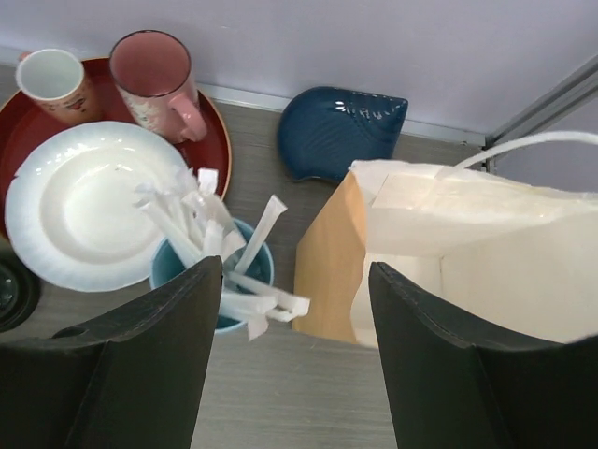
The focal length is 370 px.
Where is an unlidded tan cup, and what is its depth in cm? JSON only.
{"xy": [52, 77], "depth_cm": 42.5}
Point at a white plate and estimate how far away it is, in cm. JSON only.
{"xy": [78, 231], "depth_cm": 43.9}
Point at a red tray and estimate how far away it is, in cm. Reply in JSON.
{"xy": [25, 126], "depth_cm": 47.9}
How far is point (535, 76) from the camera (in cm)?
47.1
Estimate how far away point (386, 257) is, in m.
0.51
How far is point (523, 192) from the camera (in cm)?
27.4
